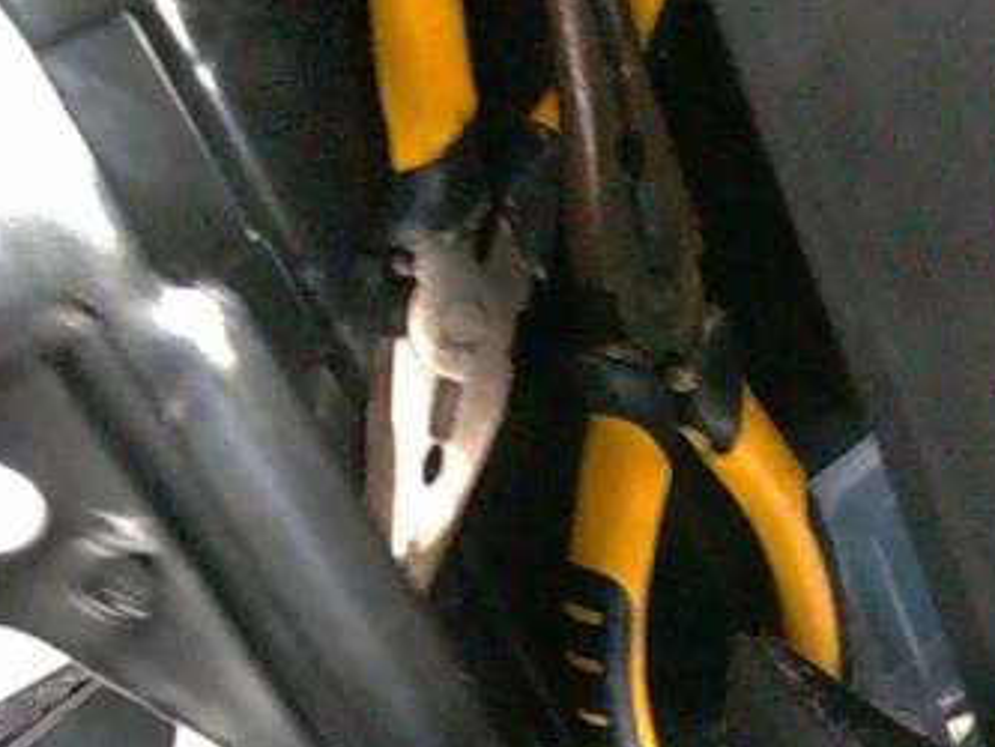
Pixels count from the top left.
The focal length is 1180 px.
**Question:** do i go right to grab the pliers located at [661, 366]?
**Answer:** yes

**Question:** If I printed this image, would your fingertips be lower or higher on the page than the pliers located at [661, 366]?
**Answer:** lower

